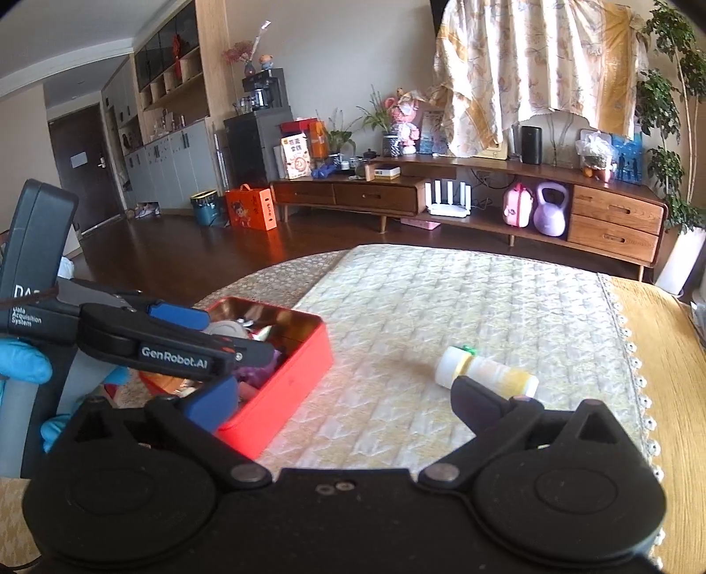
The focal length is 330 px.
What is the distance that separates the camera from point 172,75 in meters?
2.469

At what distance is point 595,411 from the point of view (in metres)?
0.069

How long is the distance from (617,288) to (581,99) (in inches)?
50.54

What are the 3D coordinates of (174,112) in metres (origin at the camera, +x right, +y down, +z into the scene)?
(-1.945, -2.137, 2.910)

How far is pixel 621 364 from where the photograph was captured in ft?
1.041

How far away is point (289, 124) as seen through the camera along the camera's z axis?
2.179 m

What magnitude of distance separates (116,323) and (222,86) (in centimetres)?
307.1

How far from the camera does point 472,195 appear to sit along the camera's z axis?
1803 mm

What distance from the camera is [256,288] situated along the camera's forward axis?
0.616 metres

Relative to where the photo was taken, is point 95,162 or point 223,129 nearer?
point 223,129

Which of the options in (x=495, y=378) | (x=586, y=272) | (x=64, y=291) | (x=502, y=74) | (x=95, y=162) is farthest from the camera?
(x=95, y=162)

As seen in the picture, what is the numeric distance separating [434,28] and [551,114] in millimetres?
809

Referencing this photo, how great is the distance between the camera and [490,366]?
1.007ft

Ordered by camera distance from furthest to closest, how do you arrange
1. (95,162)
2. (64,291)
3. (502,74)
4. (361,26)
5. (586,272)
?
(95,162) → (361,26) → (502,74) → (586,272) → (64,291)

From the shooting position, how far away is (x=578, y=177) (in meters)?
1.230

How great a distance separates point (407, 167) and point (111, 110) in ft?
15.571

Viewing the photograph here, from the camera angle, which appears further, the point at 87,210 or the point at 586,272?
the point at 87,210

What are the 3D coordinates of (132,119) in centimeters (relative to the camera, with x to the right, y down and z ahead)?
(-291.0, -247.4, 326.0)

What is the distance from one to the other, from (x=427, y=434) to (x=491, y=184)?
184.1cm

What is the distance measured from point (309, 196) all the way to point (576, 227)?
1.674 m

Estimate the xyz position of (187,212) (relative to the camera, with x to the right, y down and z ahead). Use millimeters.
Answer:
(-1734, -974, 3211)

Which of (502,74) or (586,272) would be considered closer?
(586,272)

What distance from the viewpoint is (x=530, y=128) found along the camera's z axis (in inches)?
54.12
